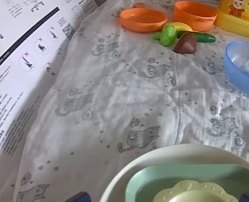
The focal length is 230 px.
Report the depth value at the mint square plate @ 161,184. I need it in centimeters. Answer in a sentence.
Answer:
The camera sees the mint square plate @ 161,184 at a depth of 20.8 cm.
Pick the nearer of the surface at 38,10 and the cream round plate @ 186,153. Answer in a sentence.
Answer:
Of the cream round plate @ 186,153 and the surface at 38,10, the one nearer the lens is the cream round plate @ 186,153.
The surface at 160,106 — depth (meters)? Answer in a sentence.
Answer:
The distance from the camera to the surface at 160,106 is 0.291 m.
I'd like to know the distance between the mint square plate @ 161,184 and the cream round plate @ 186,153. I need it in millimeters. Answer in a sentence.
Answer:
The 3D distance between the mint square plate @ 161,184 and the cream round plate @ 186,153 comes to 42 mm.
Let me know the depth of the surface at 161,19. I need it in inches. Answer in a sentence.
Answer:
In camera coordinates, the surface at 161,19 has a depth of 17.4 in.
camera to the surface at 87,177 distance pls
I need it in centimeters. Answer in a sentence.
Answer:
Seen from the camera, the surface at 87,177 lies at a depth of 22.9 cm.
